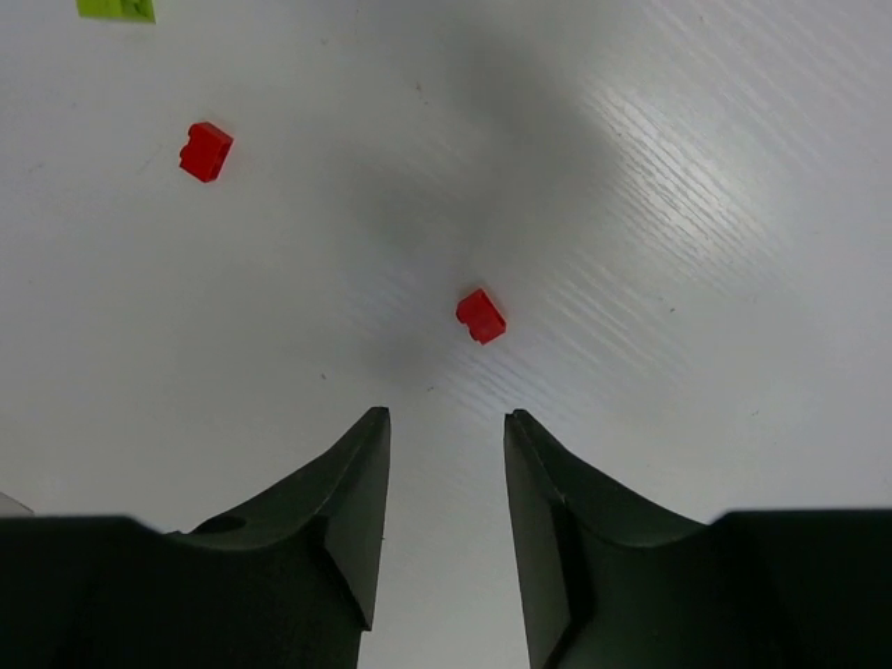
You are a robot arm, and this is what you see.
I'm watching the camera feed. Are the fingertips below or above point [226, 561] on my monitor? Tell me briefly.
The fingertips appear above point [226, 561] in the 2D image.
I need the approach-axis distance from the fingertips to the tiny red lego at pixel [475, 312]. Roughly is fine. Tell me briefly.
Something like 5 cm.
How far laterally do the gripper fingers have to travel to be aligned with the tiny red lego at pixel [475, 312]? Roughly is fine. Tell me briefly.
1 cm right, approximately.
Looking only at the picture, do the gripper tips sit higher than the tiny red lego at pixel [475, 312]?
No.
